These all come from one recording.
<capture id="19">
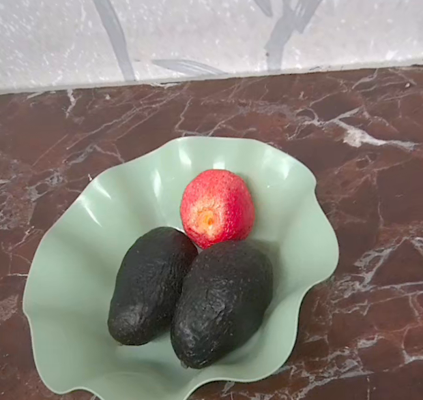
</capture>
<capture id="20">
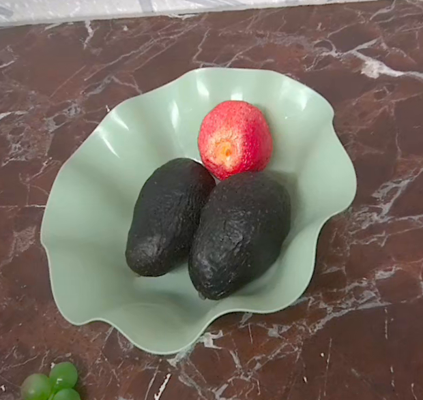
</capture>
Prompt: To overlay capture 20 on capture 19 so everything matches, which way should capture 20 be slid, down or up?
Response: down

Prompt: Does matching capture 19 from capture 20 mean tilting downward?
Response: no

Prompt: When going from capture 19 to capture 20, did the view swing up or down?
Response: down

